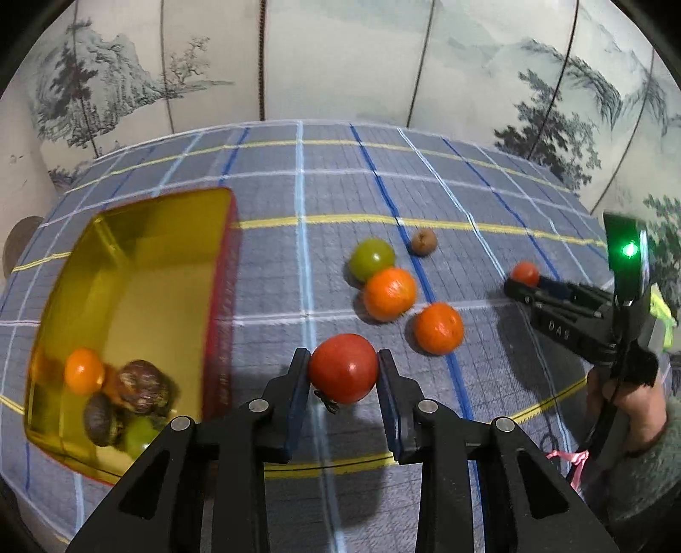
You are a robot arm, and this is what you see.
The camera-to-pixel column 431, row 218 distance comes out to 28.7 centimetres.
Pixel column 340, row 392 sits 9.8 centimetres from the camera.
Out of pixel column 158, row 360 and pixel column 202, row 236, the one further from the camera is pixel column 202, row 236.
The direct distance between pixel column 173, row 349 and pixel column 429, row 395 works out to 19.1 centimetres.
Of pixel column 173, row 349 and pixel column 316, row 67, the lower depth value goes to pixel column 173, row 349.
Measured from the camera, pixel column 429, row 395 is 16.4 centimetres away.
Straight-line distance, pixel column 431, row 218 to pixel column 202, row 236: 25.3 centimetres.
